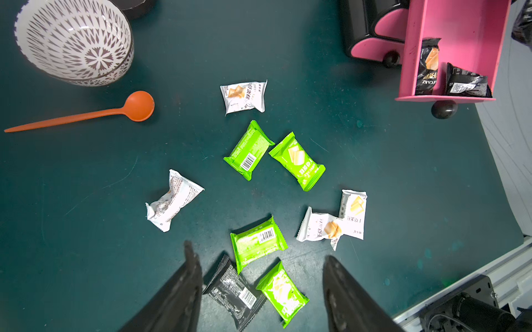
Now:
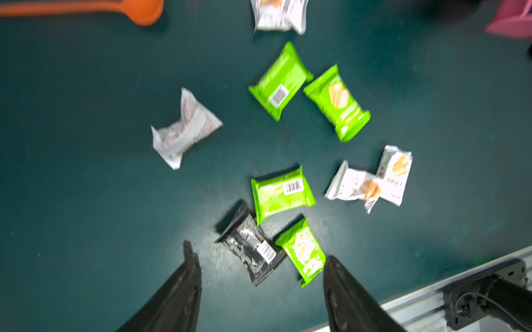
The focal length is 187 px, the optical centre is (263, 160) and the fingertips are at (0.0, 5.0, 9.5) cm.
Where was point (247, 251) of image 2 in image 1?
[229, 299]
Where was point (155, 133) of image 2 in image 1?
[149, 208]
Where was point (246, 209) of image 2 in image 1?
[227, 260]
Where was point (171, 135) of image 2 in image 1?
[161, 207]
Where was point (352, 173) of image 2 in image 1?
[316, 217]
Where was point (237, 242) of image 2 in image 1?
[221, 292]
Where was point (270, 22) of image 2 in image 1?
[237, 107]
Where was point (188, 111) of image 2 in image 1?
[174, 186]
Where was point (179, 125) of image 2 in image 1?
[168, 196]
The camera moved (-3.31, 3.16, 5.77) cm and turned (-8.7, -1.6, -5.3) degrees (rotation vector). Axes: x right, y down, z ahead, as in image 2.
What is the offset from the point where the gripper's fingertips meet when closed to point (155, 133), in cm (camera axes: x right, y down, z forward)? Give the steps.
Match in image 1: (149, 208)
Lens distortion: small, but non-square pixels can throw off triangulation
Estimated depth ≈ 18.5 cm
Right of the camera ≈ -10.6 cm
Down from the camera ≈ -2.5 cm
From the fingertips = (right, down, depth) - fingertips = (-10.6, -2.5, 18.5) - (0.0, 5.0, 9.5) = (-10.6, -7.5, 9.0) cm
Would the fingertips close on that exact spot? no
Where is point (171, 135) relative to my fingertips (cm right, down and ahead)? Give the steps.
Match in image 1: (161, 207)
Lens distortion: small, but non-square pixels can throw off triangulation
Estimated depth ≈ 19.1 cm
Right of the camera ≈ -9.4 cm
Down from the camera ≈ -2.4 cm
From the fingertips = (right, down, depth) - fingertips = (-9.4, -2.4, 19.1) - (0.0, 5.0, 9.5) = (-9.4, -7.4, 9.6) cm
Would the fingertips close on that exact spot? no
